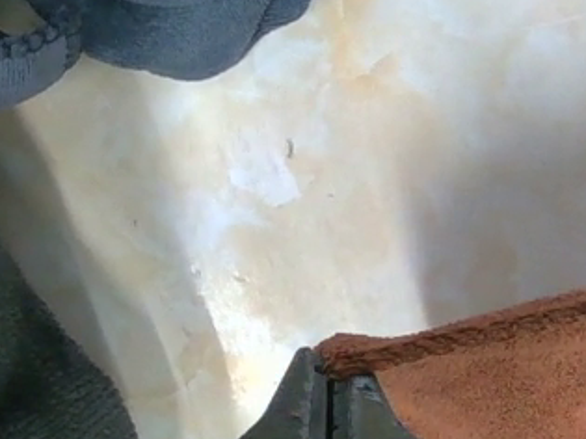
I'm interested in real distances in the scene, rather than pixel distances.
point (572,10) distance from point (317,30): 69mm
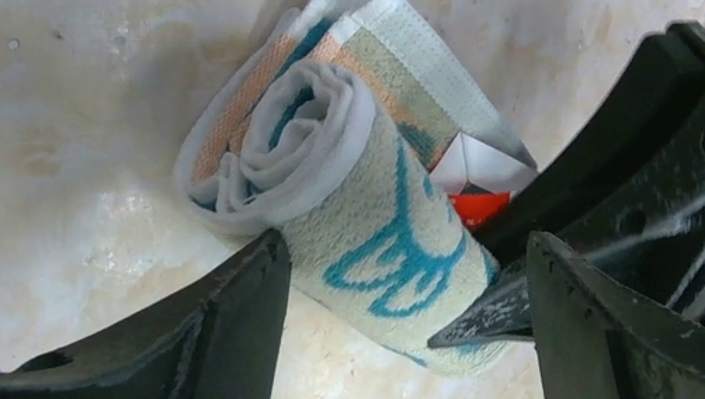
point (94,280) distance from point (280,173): 62mm
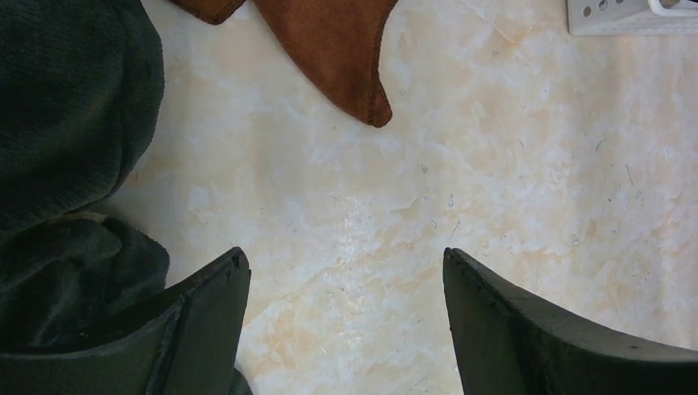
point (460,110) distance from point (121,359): 334mm
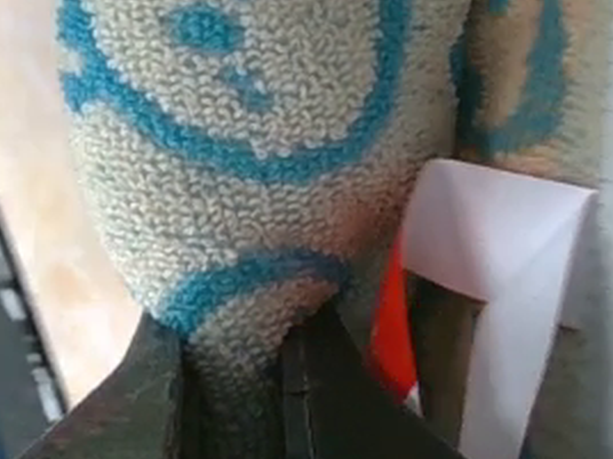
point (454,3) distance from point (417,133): 16mm
